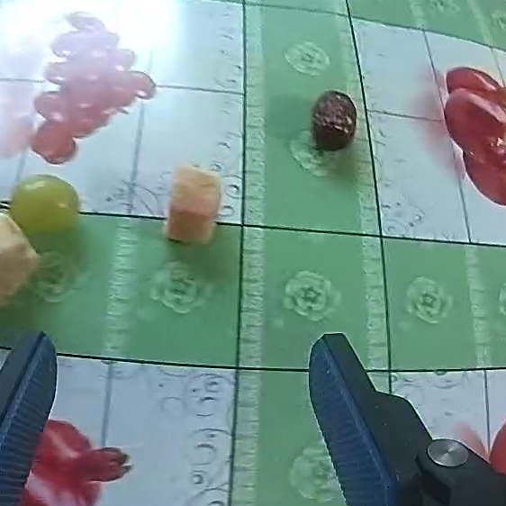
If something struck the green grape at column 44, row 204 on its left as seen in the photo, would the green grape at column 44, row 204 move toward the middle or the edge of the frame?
the middle

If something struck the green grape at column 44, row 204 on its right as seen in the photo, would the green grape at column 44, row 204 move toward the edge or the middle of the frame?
the edge

